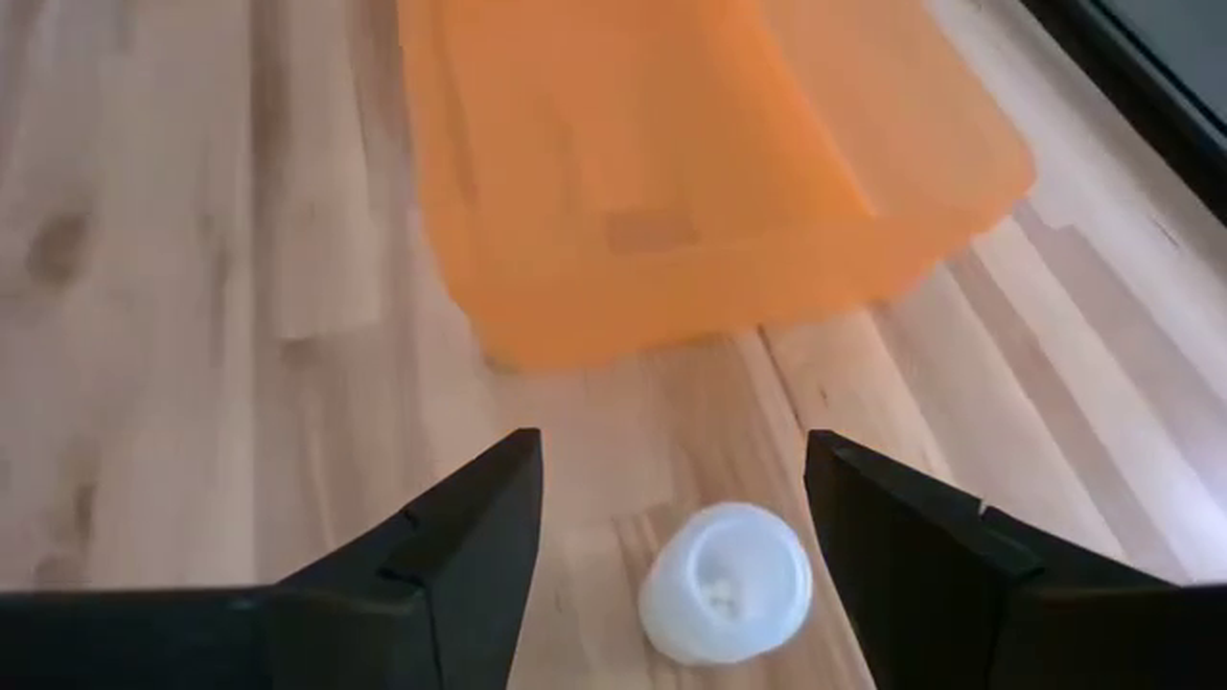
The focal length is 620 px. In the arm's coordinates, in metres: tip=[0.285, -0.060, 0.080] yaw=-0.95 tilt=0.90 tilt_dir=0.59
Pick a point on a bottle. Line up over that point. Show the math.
Bottle: pixel (721, 554)
Spot straight below the gripper: (645, 564)
Error right in the image ≈ 0.021 m
Error up in the image ≈ 0.001 m
Image right, in the arm's axes = (cos(yaw), sin(yaw)) = (cos(-0.95), sin(-0.95)) = (0.582, -0.813)
Image up, in the arm's axes = (-sin(yaw), cos(yaw)) = (0.813, 0.582)
Move = error right × image right + error up × image up = 0.021 × (0.582, -0.813) + 0.001 × (0.813, 0.582) = (0.013, -0.016) m
New position = tip + move = (0.285, -0.060) + (0.013, -0.016) = (0.298, -0.076) m
Length of the move = √(0.013² + (-0.016)²) = 0.021 m
Lined up to begin with (within 0.02 m)? 0.021 ≥ 0.02, so no
